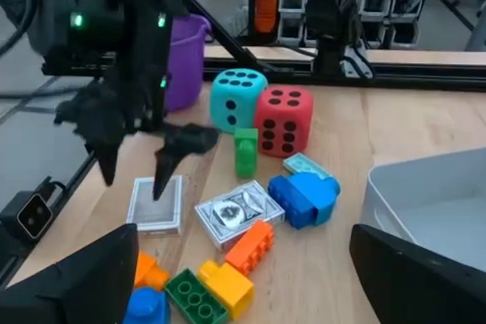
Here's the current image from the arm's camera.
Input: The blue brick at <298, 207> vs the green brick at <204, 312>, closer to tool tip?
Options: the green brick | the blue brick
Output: the green brick
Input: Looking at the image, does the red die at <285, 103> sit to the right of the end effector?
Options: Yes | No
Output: Yes
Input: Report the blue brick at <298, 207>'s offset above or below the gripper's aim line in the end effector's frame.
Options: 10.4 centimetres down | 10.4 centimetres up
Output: 10.4 centimetres down
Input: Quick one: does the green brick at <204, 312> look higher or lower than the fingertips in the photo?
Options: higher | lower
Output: lower
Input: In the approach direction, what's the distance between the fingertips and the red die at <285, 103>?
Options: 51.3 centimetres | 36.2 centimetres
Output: 36.2 centimetres
